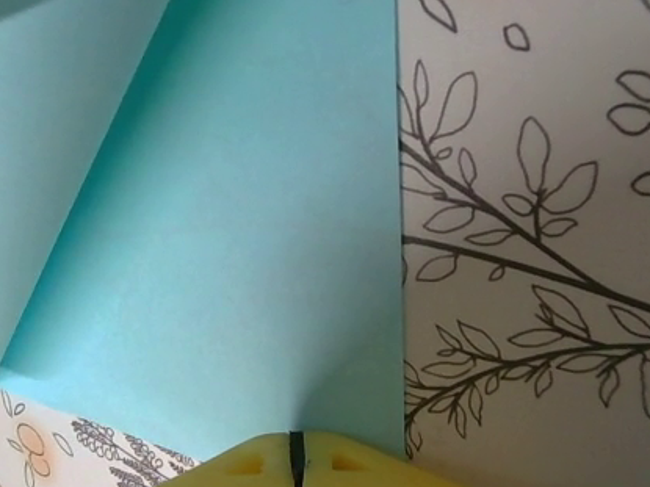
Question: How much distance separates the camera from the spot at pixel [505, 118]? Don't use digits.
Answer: sixty-six millimetres

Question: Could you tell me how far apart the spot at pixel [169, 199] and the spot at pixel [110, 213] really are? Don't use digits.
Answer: fourteen millimetres

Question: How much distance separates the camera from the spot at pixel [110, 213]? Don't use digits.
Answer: one hundred millimetres

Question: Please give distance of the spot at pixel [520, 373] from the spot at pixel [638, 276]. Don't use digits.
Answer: eighteen millimetres

